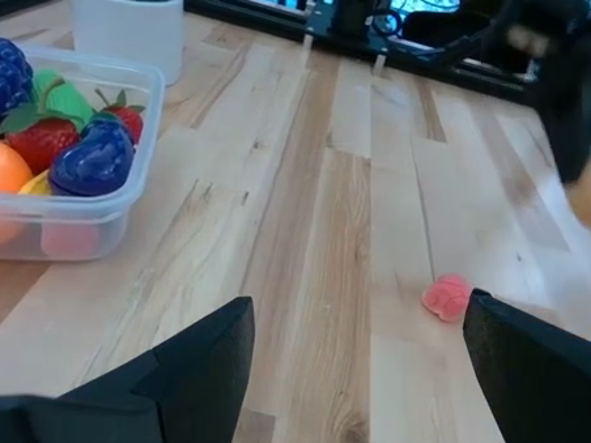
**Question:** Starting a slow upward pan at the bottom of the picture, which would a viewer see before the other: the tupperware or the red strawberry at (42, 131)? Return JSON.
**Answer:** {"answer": "the tupperware"}

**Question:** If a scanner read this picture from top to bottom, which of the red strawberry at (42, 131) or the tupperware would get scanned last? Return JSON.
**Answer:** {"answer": "the tupperware"}

